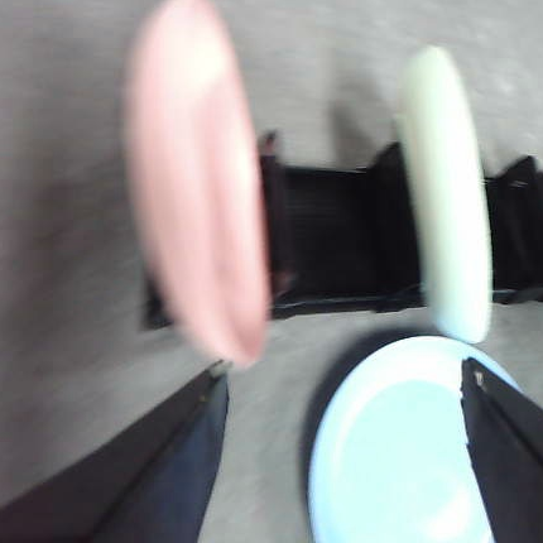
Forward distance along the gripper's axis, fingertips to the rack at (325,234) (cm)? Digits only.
31.2
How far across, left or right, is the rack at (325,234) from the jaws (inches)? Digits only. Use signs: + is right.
-0.7
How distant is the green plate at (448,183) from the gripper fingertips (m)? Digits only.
0.204
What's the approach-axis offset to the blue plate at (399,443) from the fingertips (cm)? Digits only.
23.5
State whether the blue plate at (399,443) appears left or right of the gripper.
right
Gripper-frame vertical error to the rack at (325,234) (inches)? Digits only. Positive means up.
-3.1
